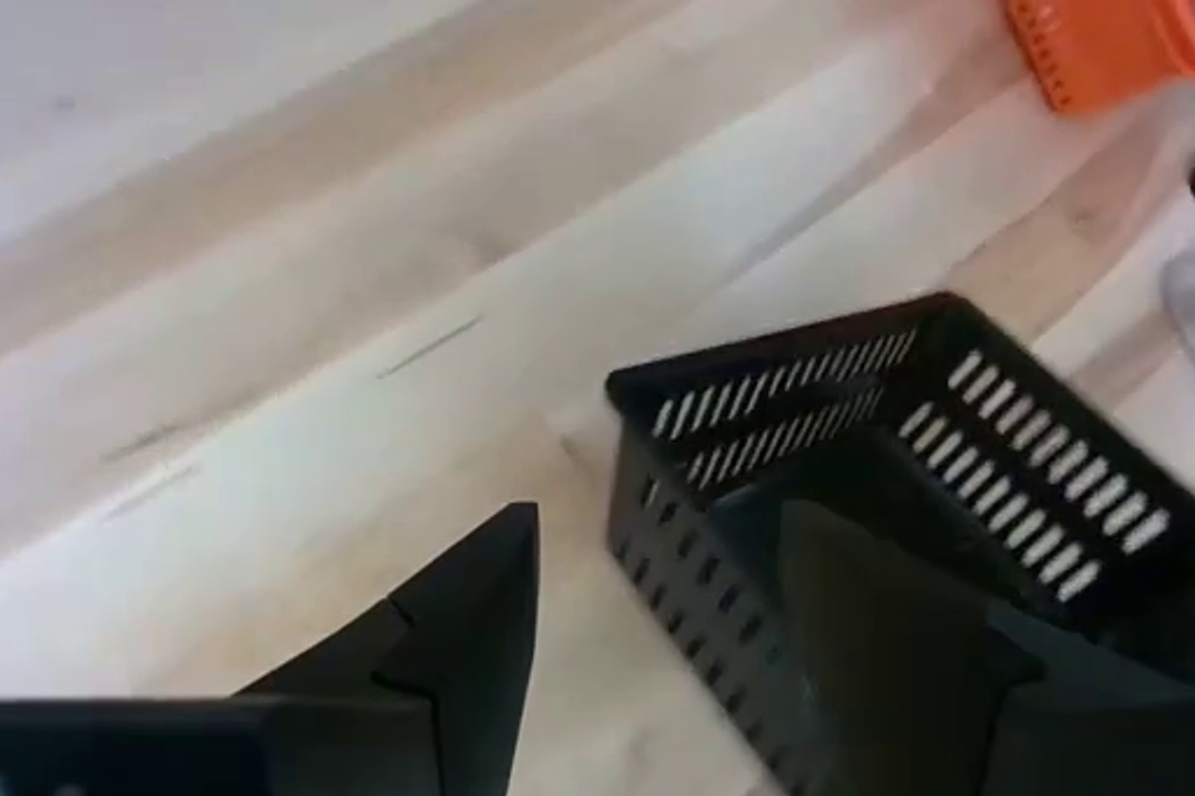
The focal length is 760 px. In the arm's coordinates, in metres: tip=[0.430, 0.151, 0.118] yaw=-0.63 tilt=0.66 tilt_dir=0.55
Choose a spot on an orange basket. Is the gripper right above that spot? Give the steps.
Orange basket: pixel (1107, 47)
Going straight down, the gripper lands at: (525, 576)
Offset right in the picture ≈ 0.215 m
Offset up in the picture ≈ 0.203 m
Picture right, in the arm's axes = (cos(yaw), sin(yaw)) = (cos(-0.63), sin(-0.63)) = (0.808, -0.589)
Picture up, in the arm's axes = (-sin(yaw), cos(yaw)) = (0.589, 0.808)
Move = offset right × picture right + offset up × picture up = 0.215 × (0.808, -0.589) + 0.203 × (0.589, 0.808) = (0.293, 0.037) m
Goal = tip + move = (0.430, 0.151) + (0.293, 0.037) = (0.723, 0.188) m
Length of the move = √(0.293² + 0.037²) = 0.295 m
Lined up (within 0.02 m)? 0.295 ≥ 0.02, so no
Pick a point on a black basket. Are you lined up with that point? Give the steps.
Black basket: pixel (884, 415)
Going straight down, the gripper lands at: (525, 576)
Offset right in the picture ≈ 0.126 m
Offset up in the picture ≈ 0.057 m
Picture right, in the arm's axes = (cos(yaw), sin(yaw)) = (cos(-0.63), sin(-0.63)) = (0.808, -0.589)
Picture up, in the arm's axes = (-sin(yaw), cos(yaw)) = (0.589, 0.808)
Move = offset right × picture right + offset up × picture up = 0.126 × (0.808, -0.589) + 0.057 × (0.589, 0.808) = (0.135, -0.028) m
Goal = tip + move = (0.430, 0.151) + (0.135, -0.028) = (0.565, 0.123) m
Length of the move = √(0.135² + (-0.028)²) = 0.138 m
Lined up (within 0.02 m)? 0.138 ≥ 0.02, so no
